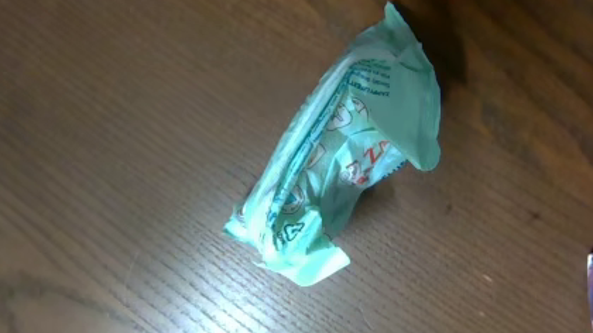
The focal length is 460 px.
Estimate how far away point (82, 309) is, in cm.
25.8
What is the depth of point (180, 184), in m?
0.23
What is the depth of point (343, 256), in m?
0.18
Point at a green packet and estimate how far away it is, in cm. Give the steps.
Location: (328, 165)
Endpoints: (259, 253), (430, 63)
Size in pixels = √((430 - 259)² + (253 - 63)²) = 256 px
Physical size ≈ 9.7 cm
Distance = focal length × physical size / size in pixels = 460 × 9.7 / 256 = 17.4 cm
